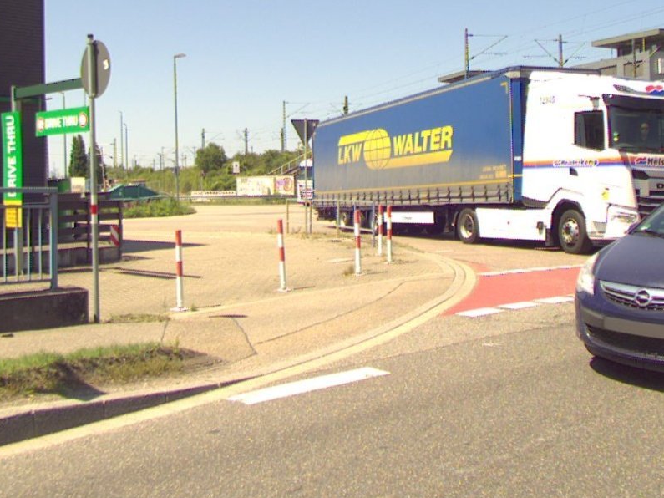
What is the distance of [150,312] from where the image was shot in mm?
10449

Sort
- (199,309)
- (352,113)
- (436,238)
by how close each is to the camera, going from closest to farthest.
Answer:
(199,309) < (436,238) < (352,113)

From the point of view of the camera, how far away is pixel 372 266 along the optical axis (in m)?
14.4

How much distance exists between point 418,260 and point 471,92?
7205 mm

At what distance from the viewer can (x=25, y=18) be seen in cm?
1795

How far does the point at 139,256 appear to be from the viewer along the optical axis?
1720cm

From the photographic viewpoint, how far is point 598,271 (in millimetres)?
6587

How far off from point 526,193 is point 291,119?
717cm

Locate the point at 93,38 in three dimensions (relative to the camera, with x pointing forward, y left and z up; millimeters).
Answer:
(8516, 2541, 2145)

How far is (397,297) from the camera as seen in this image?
10421 mm

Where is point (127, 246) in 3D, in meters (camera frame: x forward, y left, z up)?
(20.18, 5.06, 0.07)

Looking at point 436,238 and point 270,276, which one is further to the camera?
point 436,238

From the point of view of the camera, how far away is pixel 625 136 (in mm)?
17343

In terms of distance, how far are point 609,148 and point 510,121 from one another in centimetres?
296

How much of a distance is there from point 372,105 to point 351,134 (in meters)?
2.03

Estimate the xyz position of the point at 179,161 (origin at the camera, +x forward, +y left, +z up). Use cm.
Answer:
(5406, 1016, 554)

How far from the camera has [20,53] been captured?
17.9m

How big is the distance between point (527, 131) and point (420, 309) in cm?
1133

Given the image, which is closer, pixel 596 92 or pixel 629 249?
pixel 629 249

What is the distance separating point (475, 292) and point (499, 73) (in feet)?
34.8

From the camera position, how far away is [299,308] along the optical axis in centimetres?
977

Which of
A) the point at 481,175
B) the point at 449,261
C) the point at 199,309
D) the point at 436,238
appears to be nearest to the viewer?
the point at 199,309

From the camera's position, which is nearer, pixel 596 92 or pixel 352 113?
pixel 596 92
